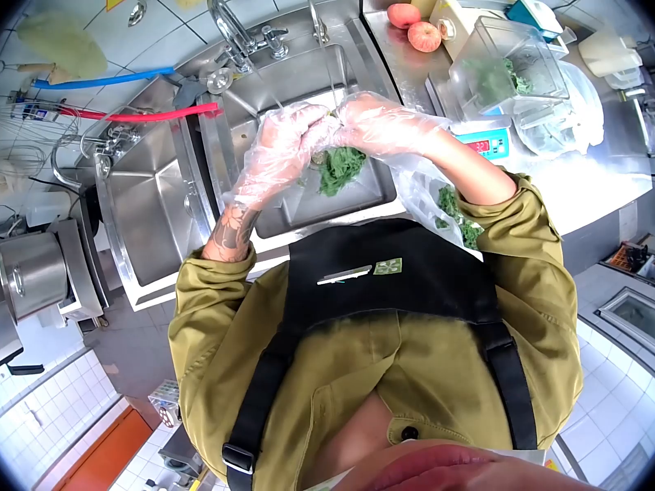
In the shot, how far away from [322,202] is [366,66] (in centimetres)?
47.0

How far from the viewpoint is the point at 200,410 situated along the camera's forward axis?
17.0cm

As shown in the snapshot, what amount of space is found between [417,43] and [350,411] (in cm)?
66.7

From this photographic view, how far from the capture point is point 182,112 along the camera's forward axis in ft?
1.745

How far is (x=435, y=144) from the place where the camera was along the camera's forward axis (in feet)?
0.734

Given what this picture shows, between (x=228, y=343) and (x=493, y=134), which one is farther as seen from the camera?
(x=493, y=134)

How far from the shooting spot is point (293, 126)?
0.237 meters

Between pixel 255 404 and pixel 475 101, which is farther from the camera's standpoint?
pixel 475 101

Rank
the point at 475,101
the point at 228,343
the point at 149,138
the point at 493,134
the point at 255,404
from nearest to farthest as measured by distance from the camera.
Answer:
the point at 255,404 < the point at 228,343 < the point at 475,101 < the point at 493,134 < the point at 149,138

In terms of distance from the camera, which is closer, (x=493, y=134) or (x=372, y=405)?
(x=372, y=405)

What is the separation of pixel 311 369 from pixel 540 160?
0.756 m

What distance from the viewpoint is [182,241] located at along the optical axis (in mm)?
978

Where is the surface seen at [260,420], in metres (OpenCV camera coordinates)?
(-0.055, 0.144, 0.167)

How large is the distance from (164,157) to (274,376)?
1091mm

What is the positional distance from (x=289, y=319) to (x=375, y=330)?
100 mm

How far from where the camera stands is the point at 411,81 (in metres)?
0.481

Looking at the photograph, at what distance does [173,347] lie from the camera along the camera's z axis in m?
0.259

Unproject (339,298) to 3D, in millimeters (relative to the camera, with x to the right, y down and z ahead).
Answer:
(13, 59, 278)

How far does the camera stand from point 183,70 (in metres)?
0.464

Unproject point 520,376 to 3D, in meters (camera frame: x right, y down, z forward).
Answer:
(0.156, 0.106, 0.138)

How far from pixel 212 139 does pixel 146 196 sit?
51.2 centimetres

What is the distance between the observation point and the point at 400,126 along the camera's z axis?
8.79 inches

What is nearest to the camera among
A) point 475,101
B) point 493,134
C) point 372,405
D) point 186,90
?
point 372,405
